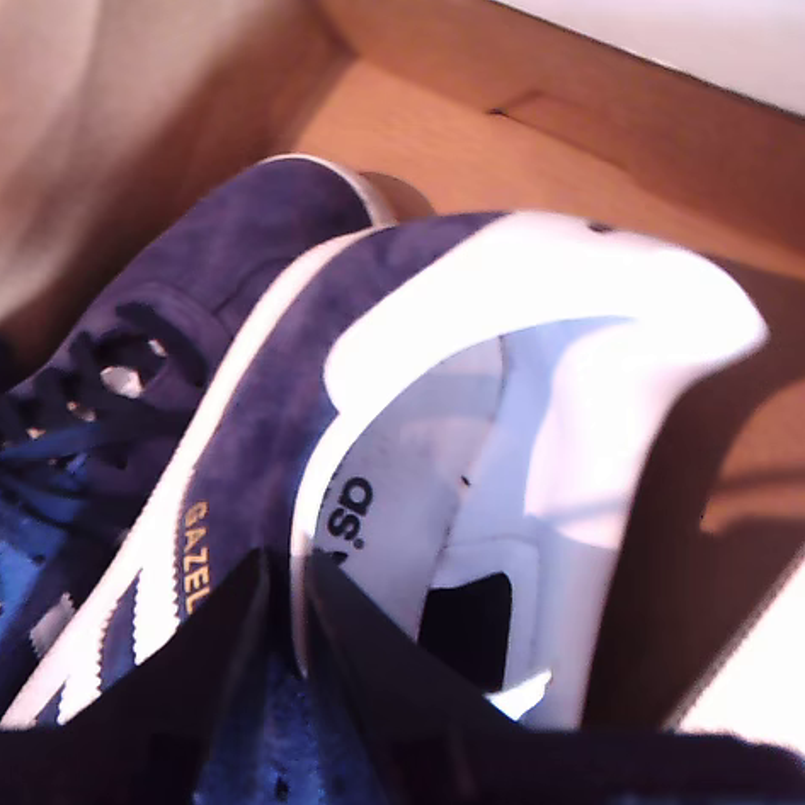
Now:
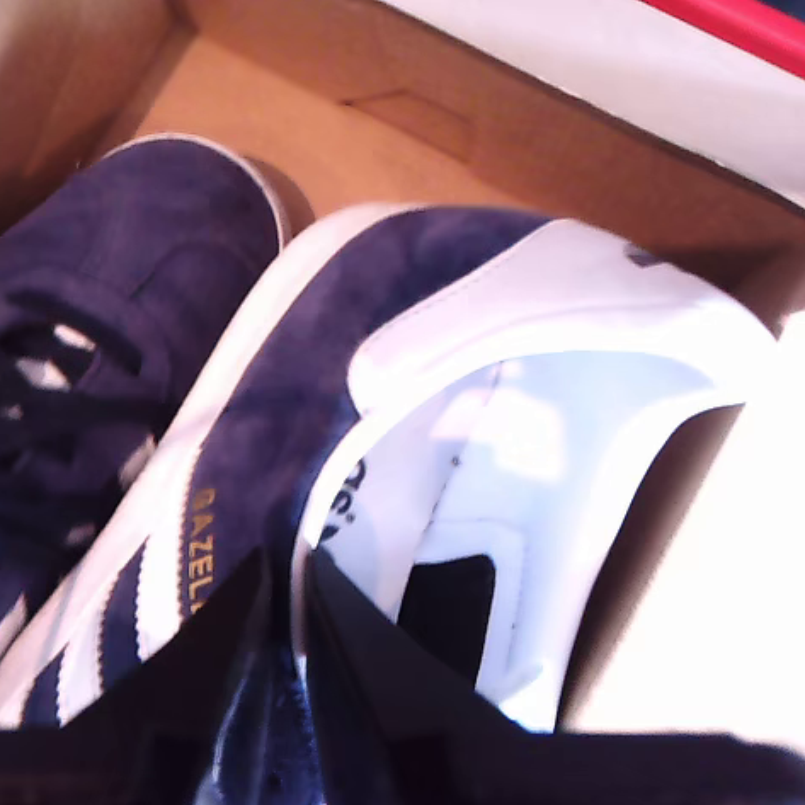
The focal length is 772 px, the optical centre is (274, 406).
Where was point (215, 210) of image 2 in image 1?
[314, 227]
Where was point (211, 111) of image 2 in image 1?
[356, 131]
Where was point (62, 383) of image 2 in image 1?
[138, 391]
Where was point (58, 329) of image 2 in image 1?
[151, 340]
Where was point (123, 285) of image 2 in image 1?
[212, 300]
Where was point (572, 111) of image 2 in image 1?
[704, 92]
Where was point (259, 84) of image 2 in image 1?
[407, 99]
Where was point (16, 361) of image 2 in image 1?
[104, 369]
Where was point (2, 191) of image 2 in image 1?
[139, 214]
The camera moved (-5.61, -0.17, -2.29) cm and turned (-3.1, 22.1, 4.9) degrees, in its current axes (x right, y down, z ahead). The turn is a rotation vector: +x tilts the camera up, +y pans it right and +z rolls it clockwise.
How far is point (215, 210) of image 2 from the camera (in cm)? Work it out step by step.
In image 1: (314, 227)
Lens distortion: small
With the camera's turn undone = (314, 227) rotated by (3.1, -22.1, -4.9) degrees = (-14, 180)
Disparity in x = -14 − 215 = -229 px
Pixels from centre = -14 − 274 = -288 px
Depth = (focal length × move right − pixels from centre × move ahead) / disparity = (772 × (-5.61) − (-288) × (-2.29)) / (-229) = (-4330.92 − 659.52) / (-229) = -4990.44 / (-229) = 21.8 cm
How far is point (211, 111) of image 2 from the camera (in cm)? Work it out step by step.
In image 1: (356, 131)
Lens distortion: small
With the camera's turn undone = (356, 131) rotated by (3.1, -22.1, -4.9) degrees = (23, 77)
Disparity in x = 23 − 211 = -188 px
Pixels from centre = 23 − 274 = -251 px
Depth = (focal length × move right − pixels from centre × move ahead) / disparity = (772 × (-5.61) − (-251) × (-2.29)) / (-188) = (-4330.92 − 574.79) / (-188) = -4905.71 / (-188) = 26.1 cm
